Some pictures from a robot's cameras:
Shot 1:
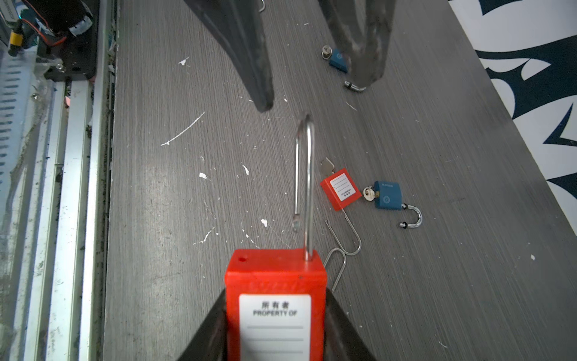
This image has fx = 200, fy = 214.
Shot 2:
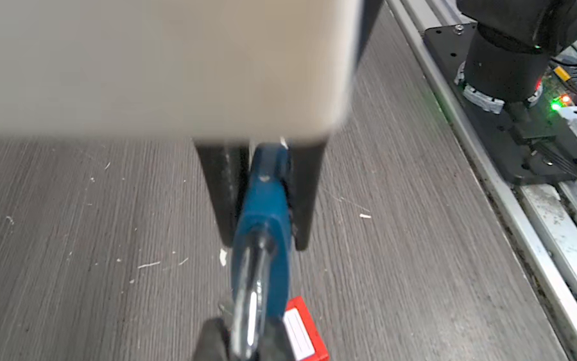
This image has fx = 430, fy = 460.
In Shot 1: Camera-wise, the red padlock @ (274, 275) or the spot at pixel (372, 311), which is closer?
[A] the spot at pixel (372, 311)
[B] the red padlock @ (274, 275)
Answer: [B] the red padlock @ (274, 275)
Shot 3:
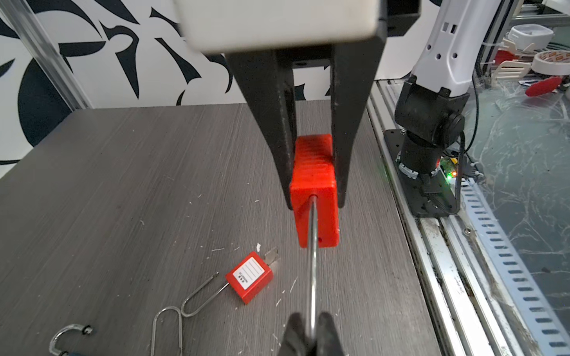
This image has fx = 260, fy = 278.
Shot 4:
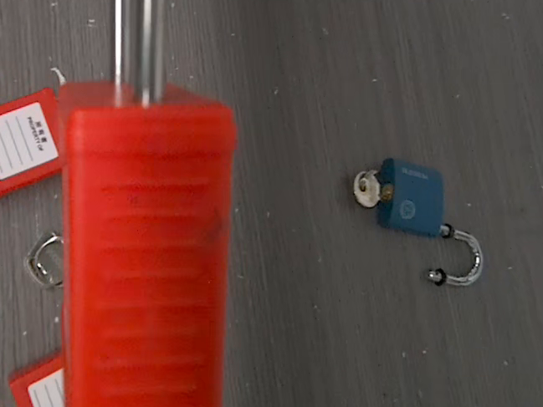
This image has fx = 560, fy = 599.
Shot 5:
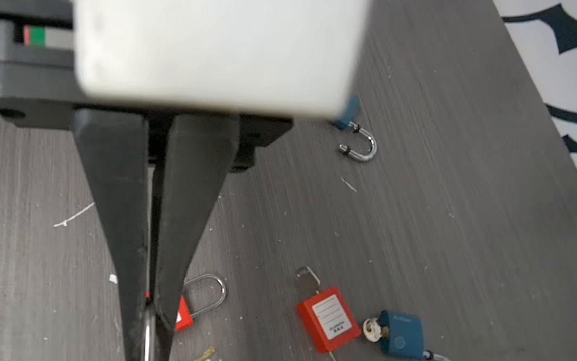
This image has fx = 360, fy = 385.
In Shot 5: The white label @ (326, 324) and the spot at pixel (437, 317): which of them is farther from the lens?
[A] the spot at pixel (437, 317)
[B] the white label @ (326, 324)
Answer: [A] the spot at pixel (437, 317)
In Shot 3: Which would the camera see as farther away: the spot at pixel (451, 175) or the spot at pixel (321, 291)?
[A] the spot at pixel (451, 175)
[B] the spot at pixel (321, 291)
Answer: [A] the spot at pixel (451, 175)
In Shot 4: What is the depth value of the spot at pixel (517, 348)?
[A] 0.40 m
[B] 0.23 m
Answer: [A] 0.40 m
